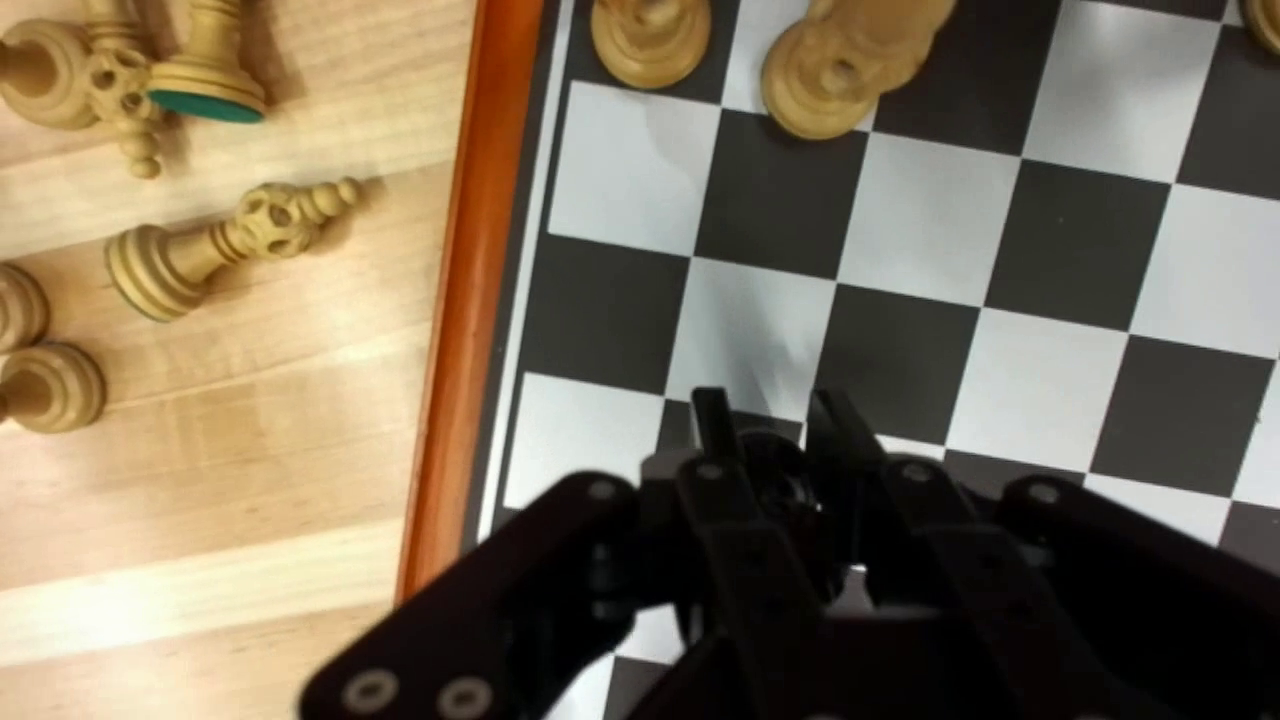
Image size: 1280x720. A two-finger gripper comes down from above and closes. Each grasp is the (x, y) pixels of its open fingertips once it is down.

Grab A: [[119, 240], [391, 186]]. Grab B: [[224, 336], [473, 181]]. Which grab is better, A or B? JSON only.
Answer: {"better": "A", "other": "slips"}

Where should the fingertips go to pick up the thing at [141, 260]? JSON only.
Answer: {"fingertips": [[225, 175], [301, 302]]}

